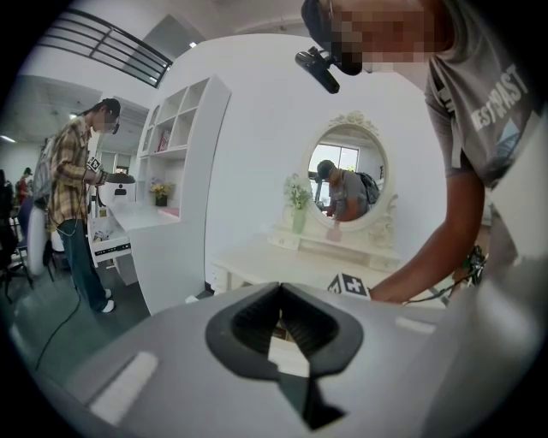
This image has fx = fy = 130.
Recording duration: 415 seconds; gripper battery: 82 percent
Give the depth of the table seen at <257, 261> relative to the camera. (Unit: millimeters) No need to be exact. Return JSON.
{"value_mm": 495}

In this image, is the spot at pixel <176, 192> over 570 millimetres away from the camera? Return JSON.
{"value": true}

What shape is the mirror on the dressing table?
Oval

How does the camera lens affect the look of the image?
Fisheye distortion with dark corners

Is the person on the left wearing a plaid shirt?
Yes, the person on the left is wearing a plaid shirt.

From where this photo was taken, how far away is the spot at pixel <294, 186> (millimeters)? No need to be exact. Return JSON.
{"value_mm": 572}

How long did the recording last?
The recording lasted 415 seconds.

